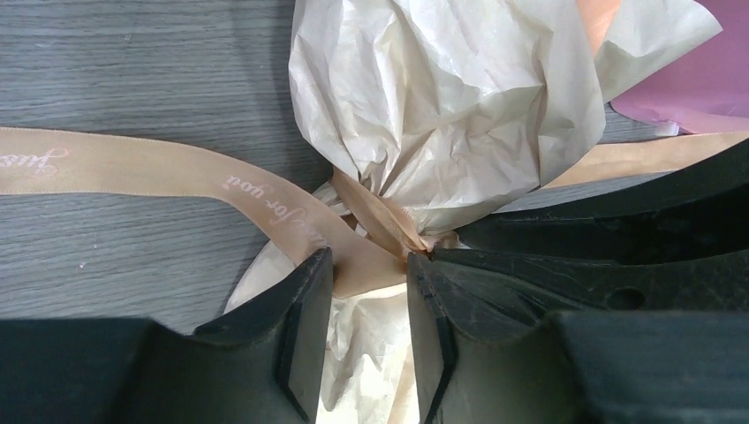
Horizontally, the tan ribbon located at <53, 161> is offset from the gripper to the left.
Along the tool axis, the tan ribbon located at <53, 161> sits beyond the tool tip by 3 cm.
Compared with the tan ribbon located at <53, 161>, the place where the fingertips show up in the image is lower.
